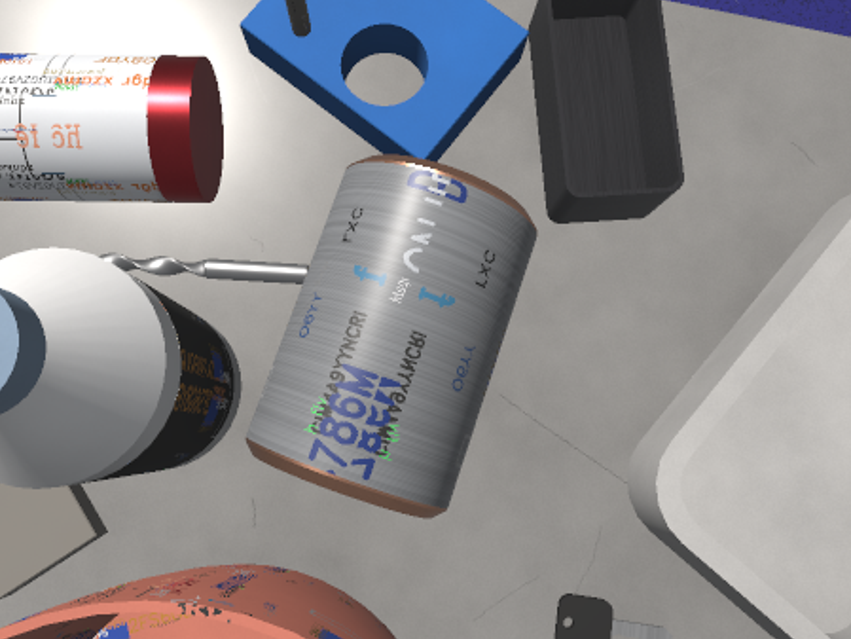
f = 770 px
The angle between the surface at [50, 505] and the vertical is 90 deg.
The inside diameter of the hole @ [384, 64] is 3 centimeters.
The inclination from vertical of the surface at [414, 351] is 76 deg.
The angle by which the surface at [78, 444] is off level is 58 deg.
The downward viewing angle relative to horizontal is 81 deg.
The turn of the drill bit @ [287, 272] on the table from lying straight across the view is 3 deg.
